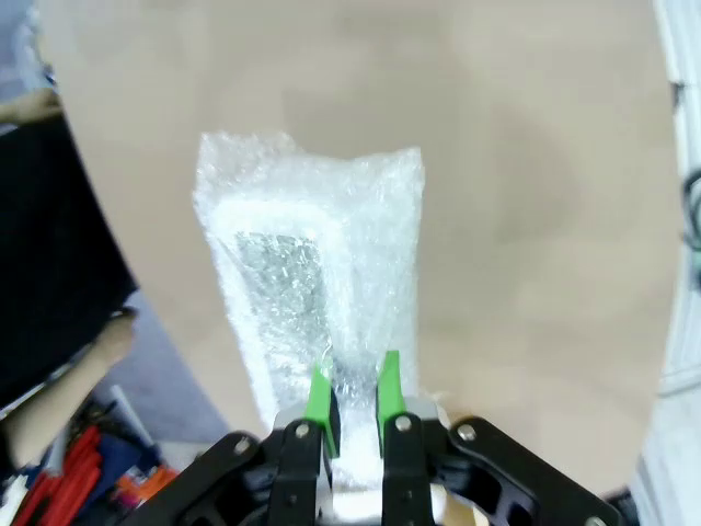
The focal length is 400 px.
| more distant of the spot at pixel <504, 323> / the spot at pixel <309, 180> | spot at pixel <504, 323> |
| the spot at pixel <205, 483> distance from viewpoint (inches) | 3.3 |
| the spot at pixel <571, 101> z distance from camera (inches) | 10.6 |
